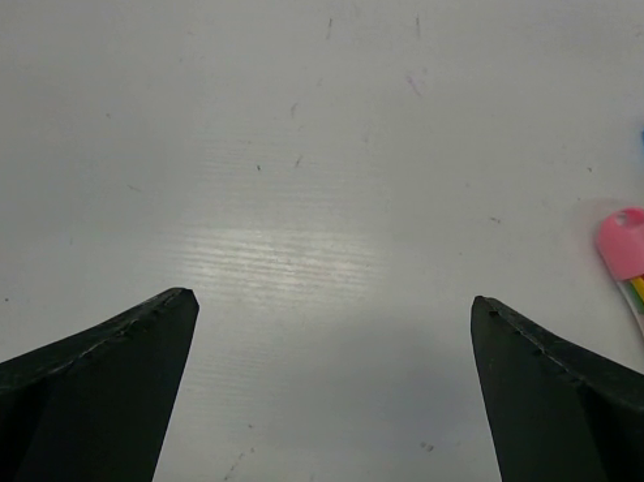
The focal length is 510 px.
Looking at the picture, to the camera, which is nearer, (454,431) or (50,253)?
(454,431)

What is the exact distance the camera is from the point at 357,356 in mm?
342

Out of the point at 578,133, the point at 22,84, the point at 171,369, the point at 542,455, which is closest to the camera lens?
the point at 542,455

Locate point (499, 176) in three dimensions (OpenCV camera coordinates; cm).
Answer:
(12.5, -4.5, 35.3)

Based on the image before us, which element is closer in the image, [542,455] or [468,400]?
[542,455]

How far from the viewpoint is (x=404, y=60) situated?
368mm

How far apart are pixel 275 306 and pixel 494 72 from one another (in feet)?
0.749

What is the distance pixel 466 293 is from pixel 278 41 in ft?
0.737

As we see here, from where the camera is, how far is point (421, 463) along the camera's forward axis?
13.06 inches

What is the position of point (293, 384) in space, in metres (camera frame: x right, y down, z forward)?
(-0.018, 0.096, 0.342)

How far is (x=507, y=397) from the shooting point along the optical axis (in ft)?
0.372

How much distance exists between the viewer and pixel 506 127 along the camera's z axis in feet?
1.173

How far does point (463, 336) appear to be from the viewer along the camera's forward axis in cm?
34.1

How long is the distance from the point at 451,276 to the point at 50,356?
28.7 cm

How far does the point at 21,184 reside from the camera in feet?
1.213

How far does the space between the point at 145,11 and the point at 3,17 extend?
10.4 cm

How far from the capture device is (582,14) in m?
0.365

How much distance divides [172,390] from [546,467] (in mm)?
93

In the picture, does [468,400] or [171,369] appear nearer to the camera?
[171,369]

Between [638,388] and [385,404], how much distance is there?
27.5 cm

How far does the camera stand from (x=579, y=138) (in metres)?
0.354

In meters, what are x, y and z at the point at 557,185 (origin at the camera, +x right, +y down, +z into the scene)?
(0.165, -0.039, 0.350)

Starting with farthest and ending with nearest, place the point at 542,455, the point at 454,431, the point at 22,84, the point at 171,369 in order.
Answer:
the point at 22,84, the point at 454,431, the point at 171,369, the point at 542,455
